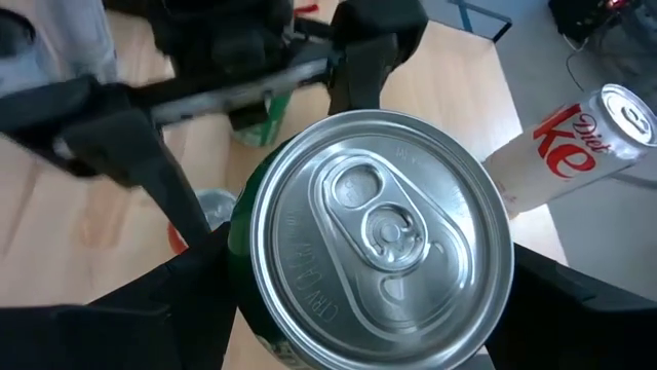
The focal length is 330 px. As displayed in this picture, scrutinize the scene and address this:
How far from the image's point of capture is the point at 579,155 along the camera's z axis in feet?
0.807

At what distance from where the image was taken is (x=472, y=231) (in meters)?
0.068

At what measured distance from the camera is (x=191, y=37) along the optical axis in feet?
0.467

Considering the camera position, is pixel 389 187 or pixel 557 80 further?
pixel 557 80

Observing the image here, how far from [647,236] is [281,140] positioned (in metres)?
2.545

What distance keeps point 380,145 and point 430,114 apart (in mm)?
309

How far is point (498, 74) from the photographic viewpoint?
436mm

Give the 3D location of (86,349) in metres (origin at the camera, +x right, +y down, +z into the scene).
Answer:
(-0.030, 0.021, 0.041)

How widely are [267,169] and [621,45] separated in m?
3.970

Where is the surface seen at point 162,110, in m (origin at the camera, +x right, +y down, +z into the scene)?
(-0.074, -0.032, 0.149)

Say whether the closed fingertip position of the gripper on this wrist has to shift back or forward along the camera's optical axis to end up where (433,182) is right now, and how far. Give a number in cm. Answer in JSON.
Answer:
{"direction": "back", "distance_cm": 4.0}

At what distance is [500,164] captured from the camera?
30.9 cm

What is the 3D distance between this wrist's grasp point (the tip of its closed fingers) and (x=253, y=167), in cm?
33.3

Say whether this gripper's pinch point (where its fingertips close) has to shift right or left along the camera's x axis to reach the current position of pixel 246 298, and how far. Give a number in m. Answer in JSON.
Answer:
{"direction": "left", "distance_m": 0.026}

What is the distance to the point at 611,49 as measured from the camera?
290.9 cm

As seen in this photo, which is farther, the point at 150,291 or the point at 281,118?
the point at 281,118

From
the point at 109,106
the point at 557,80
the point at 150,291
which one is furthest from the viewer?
the point at 557,80

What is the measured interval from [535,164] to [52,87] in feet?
1.035

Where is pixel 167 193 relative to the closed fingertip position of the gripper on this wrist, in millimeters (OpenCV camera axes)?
(-74, -14, 24)

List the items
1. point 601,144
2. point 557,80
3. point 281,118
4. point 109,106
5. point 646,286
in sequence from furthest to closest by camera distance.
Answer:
point 557,80 → point 646,286 → point 281,118 → point 601,144 → point 109,106

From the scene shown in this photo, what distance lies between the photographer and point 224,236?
0.092 metres

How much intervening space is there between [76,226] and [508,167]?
0.421 metres

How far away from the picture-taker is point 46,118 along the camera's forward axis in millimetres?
122

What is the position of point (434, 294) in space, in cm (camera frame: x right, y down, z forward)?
(2.0, 2.1, 6.1)

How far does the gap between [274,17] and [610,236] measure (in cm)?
242.8

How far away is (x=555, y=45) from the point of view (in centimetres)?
273.4

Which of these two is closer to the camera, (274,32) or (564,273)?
(564,273)
